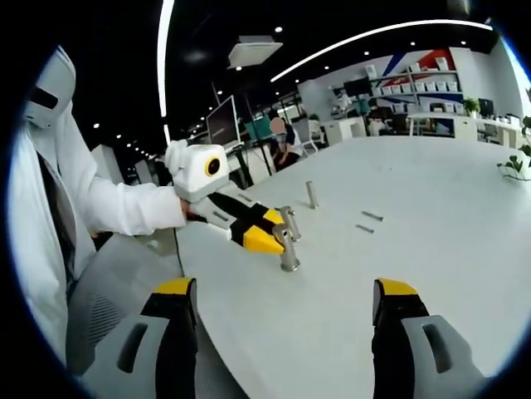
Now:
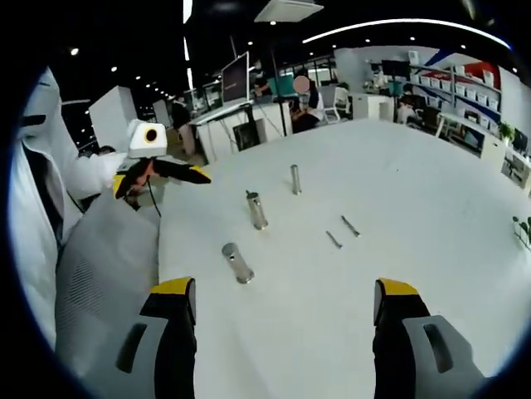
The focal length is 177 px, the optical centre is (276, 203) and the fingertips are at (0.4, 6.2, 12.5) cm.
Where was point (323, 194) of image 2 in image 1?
[338, 201]
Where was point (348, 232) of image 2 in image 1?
[373, 220]
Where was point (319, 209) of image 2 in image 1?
[340, 212]
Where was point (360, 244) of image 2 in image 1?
[387, 225]
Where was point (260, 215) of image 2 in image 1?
[294, 228]
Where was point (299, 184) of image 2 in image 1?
[315, 198]
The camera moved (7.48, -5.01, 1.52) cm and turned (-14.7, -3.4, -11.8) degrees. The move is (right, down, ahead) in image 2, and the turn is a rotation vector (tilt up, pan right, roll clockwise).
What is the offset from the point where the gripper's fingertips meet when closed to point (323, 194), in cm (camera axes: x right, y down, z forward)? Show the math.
In image 1: (338, 201)
Lens distortion: too large to triangulate
Estimated depth ~ 35.5 cm
Right of the camera ~ 9.7 cm
Down from the camera ~ -2.0 cm
Offset = (right, down, depth) - fingertips = (9.7, -2.0, 35.5) - (0.4, 6.2, 12.5) = (9.3, -8.2, 23.0) cm
Between the fingers? no
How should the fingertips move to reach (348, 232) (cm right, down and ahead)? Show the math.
In image 1: (373, 220)
Lens distortion: too large to triangulate
Estimated depth ~ 26.3 cm
Right of the camera ~ 11.4 cm
Down from the camera ~ 4.6 cm
Offset = (right, down, depth) - fingertips = (11.4, 4.6, 26.3) - (0.4, 6.2, 12.5) = (11.0, -1.6, 13.8) cm
Between the fingers? no
